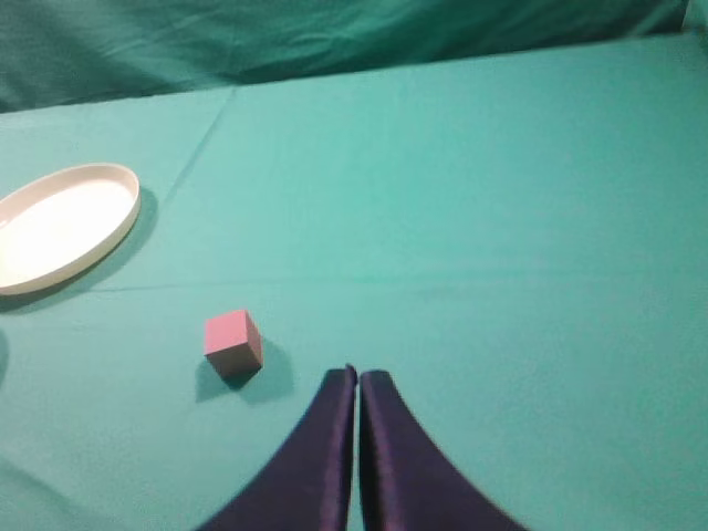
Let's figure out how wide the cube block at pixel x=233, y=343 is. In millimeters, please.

39 millimeters

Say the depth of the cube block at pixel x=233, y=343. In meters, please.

0.355 meters

